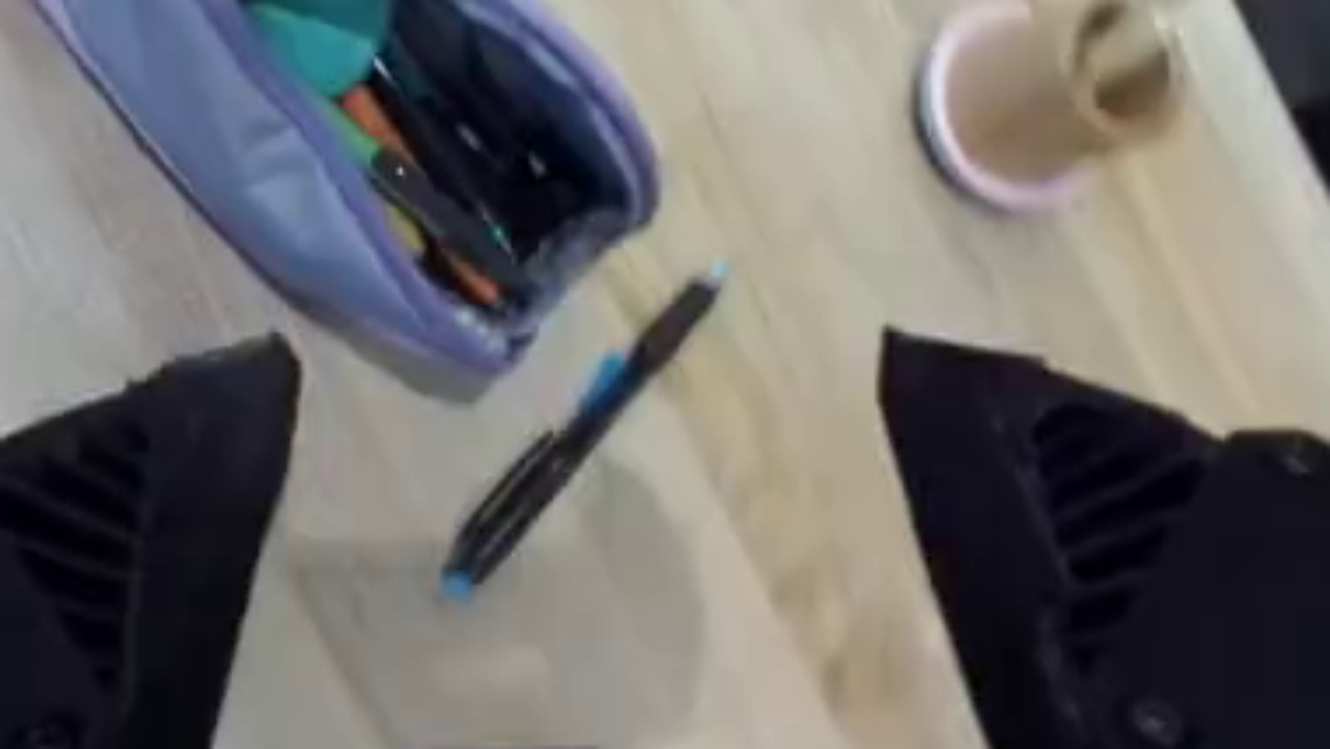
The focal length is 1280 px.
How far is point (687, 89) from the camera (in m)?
0.45
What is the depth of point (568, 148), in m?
0.36
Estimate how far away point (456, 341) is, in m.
0.33
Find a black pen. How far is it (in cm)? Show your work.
Pixel: (516, 502)
Endpoints: (443, 590), (711, 266)
Size in the image = √((711 − 443)² + (590 − 266)²) = 420 px
Physical size ≈ 14.1 cm
Depth = focal length × physical size ÷ size in the image = 1280 × 14.1 ÷ 420 = 43.0 cm
